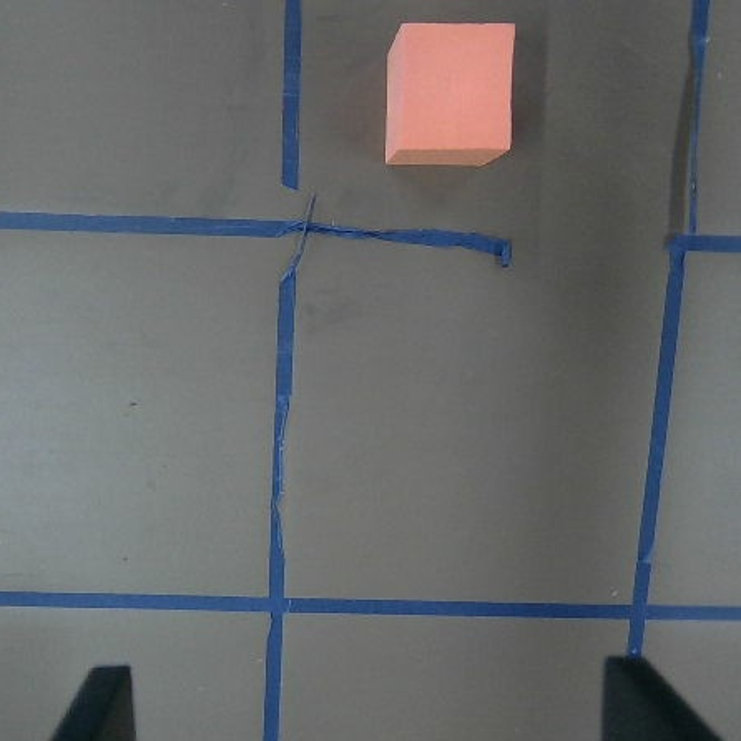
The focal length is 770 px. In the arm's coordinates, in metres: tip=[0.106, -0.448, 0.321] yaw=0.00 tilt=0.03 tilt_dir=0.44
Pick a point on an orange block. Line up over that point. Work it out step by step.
Orange block: pixel (447, 70)
Spot straight below the gripper: (315, 443)
Gap right in the image ≈ 0.071 m
Gap up in the image ≈ 0.204 m
Image right, in the arm's axes = (cos(yaw), sin(yaw)) = (cos(0.00), sin(0.00)) = (1.000, 0.000)
Image up, in the arm's axes = (-sin(yaw), cos(yaw)) = (0.000, 1.000)
Move = gap right × image right + gap up × image up = 0.071 × (1.000, 0.000) + 0.204 × (0.000, 1.000) = (0.071, 0.204) m
New position = tip + move = (0.106, -0.448) + (0.071, 0.204) = (0.177, -0.244) m
Length of the move = √(0.071² + 0.204²) = 0.216 m
Lined up already (within 0.02 m)? 0.216 ≥ 0.02, so no
